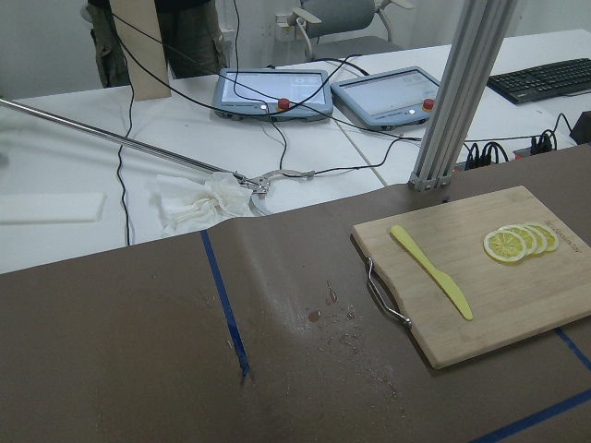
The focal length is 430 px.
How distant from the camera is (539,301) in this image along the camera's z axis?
571 mm

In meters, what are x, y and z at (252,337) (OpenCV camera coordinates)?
(-0.054, 0.140, 0.531)

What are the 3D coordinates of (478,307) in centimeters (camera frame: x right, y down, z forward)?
(23.8, 10.9, 55.8)

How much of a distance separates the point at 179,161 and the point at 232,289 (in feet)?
1.315

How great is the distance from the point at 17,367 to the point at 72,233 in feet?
1.090

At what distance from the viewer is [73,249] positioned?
0.747 metres

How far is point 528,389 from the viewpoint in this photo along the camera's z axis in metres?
0.501

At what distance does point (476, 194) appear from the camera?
73.5 centimetres

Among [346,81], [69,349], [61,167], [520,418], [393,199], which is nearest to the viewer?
[520,418]

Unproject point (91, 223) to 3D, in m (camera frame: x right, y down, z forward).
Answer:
(-0.377, 0.000, 0.793)

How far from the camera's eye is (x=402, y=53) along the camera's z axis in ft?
4.478

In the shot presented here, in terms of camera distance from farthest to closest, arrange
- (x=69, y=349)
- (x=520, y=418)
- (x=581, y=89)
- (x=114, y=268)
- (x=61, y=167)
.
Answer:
(x=581, y=89) > (x=61, y=167) > (x=114, y=268) > (x=69, y=349) > (x=520, y=418)

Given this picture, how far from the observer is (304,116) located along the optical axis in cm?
104.9

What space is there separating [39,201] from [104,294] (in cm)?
37.7

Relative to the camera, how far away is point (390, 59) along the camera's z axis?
133.0cm

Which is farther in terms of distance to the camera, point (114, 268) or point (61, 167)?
point (61, 167)

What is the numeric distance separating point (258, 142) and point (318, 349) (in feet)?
1.958

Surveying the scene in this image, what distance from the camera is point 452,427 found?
466 millimetres

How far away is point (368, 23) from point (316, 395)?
2140 millimetres

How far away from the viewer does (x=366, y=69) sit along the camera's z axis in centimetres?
126.6

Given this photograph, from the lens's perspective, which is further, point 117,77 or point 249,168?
point 117,77

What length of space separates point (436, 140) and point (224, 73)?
27.34 inches

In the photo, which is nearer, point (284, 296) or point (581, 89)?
point (284, 296)
